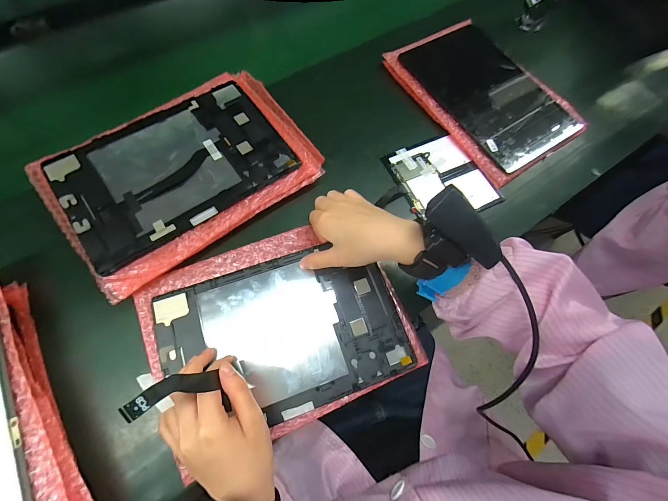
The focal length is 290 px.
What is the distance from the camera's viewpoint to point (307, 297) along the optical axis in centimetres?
33.4

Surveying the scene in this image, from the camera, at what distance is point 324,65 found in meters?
0.460

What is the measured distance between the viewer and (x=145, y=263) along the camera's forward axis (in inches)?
12.36

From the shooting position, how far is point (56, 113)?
0.459 m

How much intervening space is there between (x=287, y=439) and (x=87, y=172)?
1.490 ft

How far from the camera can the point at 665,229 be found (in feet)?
1.893

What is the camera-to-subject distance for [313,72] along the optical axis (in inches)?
17.88

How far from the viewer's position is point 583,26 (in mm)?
522

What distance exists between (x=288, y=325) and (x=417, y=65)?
1.389 ft

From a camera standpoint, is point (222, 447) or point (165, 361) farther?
point (165, 361)

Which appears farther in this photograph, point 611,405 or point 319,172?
point 319,172

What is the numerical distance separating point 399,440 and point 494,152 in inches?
16.50

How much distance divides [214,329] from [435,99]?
0.429 metres

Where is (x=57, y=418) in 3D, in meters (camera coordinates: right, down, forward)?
(-0.252, 0.153, 0.268)

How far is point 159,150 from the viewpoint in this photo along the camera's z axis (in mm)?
356

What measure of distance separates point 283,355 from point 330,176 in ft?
0.760

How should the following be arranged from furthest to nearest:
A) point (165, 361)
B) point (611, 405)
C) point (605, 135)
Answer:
point (605, 135) → point (165, 361) → point (611, 405)

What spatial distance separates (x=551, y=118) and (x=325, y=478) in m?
0.581

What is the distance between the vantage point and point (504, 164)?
400 millimetres

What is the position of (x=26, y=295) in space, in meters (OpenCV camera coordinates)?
(-0.328, 0.048, 0.314)

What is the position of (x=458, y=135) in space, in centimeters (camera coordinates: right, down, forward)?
(17.6, -16.2, 41.6)

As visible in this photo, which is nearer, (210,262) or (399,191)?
(210,262)

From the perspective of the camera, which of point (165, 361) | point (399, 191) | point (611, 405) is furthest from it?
point (399, 191)
